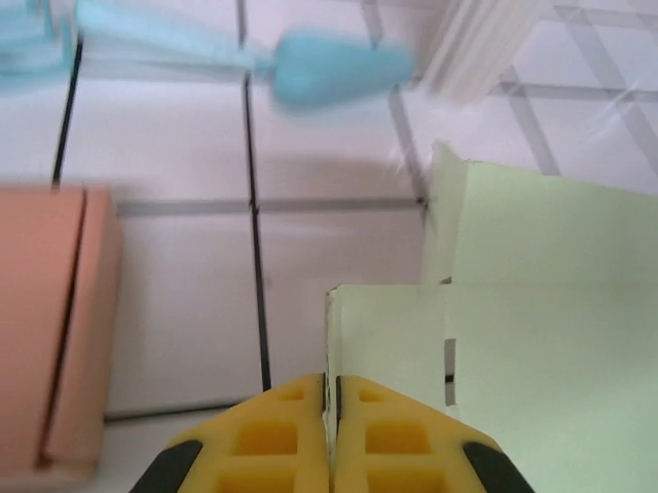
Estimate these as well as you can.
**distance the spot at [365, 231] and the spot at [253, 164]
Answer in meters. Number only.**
0.074

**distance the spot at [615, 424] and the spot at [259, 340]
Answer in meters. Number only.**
0.157

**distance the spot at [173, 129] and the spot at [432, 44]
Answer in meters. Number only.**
0.174

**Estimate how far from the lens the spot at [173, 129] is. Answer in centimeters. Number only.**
23.3

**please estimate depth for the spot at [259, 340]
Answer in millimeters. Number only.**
189

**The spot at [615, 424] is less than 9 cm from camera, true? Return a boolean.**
False

